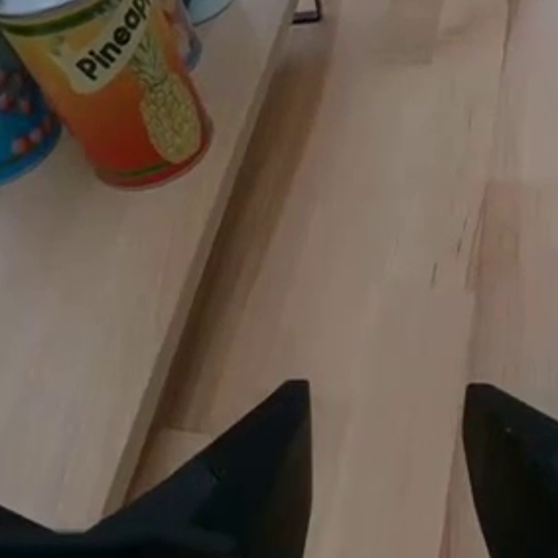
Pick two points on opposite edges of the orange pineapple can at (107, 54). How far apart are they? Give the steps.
Actual size ≈ 6.4 cm
Edge pixels: (47, 96), (164, 16)
Apparent size = sqrt((164 - 47)^2 + (96 - 16)^2) = 142 px
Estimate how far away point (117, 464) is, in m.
0.241
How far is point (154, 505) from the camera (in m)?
0.063
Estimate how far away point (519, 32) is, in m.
0.420
